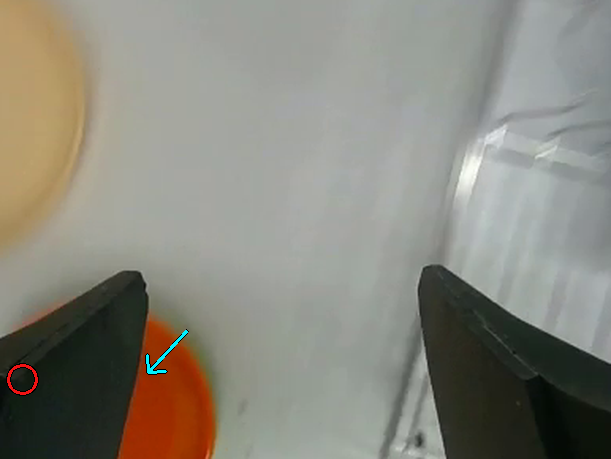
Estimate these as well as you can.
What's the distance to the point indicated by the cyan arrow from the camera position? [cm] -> 40.9
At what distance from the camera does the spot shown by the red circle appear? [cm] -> 8.6
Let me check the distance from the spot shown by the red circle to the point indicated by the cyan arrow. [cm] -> 33.7
